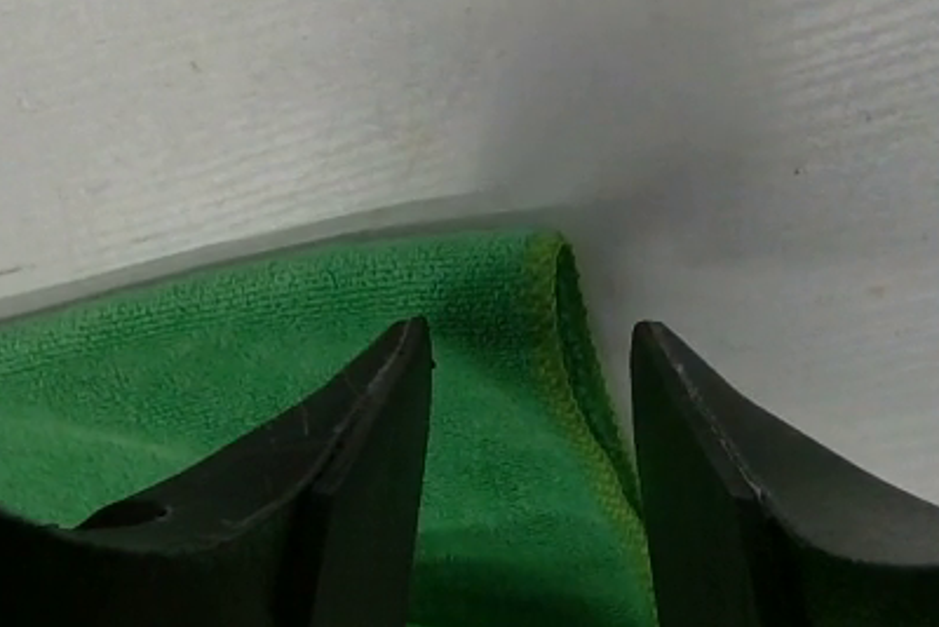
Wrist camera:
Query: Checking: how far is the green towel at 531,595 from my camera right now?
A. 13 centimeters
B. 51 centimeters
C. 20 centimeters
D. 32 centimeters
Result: C
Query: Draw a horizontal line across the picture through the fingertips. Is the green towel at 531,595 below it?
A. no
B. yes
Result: B
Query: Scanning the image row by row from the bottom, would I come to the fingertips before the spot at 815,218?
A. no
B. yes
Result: B
